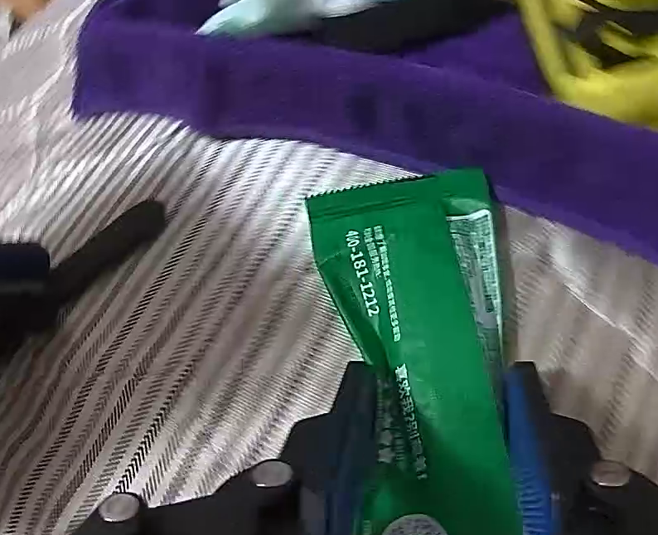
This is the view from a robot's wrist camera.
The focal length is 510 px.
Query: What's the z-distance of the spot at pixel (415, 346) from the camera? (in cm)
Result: Depth: 12.0 cm.
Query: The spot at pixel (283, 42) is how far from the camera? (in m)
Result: It's 0.157 m away.
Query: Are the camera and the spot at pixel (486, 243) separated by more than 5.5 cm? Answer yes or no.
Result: yes
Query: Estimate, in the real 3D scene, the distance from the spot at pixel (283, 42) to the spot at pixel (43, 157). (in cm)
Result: Roughly 15.6 cm.
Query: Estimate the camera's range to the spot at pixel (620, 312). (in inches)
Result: I'd say 4.7 in.
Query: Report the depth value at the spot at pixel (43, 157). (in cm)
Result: Around 23.2 cm.
